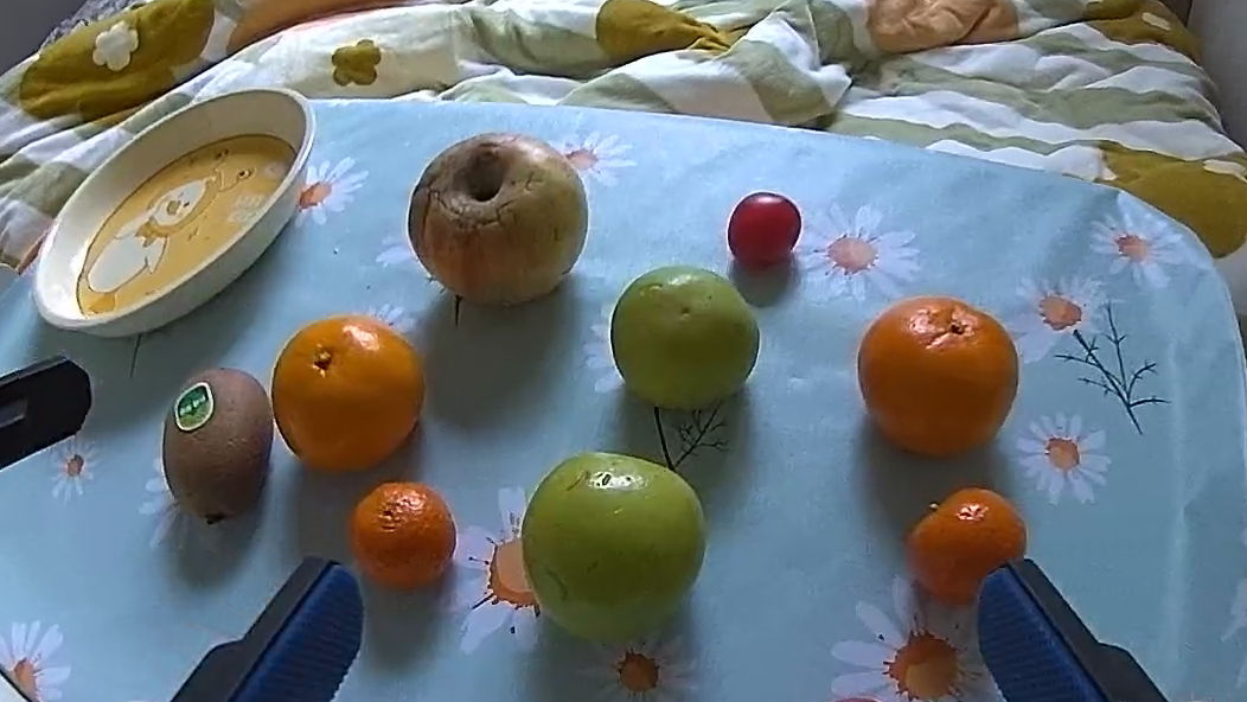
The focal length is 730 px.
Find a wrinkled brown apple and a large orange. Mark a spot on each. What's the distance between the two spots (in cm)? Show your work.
Wrinkled brown apple: at (496, 212), depth ≈ 26.4 cm
Large orange: at (937, 368), depth ≈ 22.6 cm
Offset in the image plane ≈ 16.2 cm
Depth offset = 26.4 − 22.6 = 3.8 cm
Straight-line distance = √(offset in the image plane² + depth offset²) = √(16.2² + 3.8²) = 16.6 cm
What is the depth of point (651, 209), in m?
0.34
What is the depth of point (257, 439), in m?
0.25
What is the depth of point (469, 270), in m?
0.27
